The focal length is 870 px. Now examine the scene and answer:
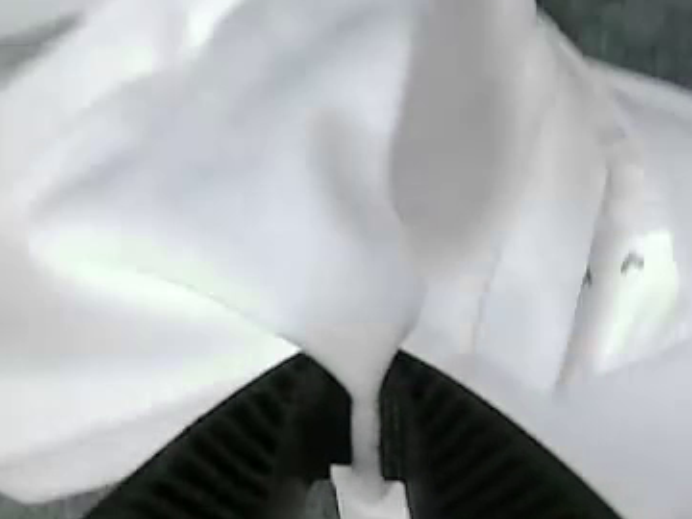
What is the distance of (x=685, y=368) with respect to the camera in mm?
205

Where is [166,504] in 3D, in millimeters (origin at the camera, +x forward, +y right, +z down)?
(99, -20, 27)

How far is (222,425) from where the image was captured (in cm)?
11.2

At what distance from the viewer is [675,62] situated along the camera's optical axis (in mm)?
177

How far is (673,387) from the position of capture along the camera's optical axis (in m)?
0.21

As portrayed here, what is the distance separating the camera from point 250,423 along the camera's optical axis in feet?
0.37

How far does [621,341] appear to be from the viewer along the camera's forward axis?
196 mm

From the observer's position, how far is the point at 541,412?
207 mm

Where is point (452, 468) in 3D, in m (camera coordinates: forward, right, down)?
(0.107, 0.013, 0.026)

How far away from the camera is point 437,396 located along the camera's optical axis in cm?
12.2

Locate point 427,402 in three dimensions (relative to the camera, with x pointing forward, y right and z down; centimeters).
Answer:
(12.1, 1.1, 2.0)

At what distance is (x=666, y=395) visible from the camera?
209 millimetres
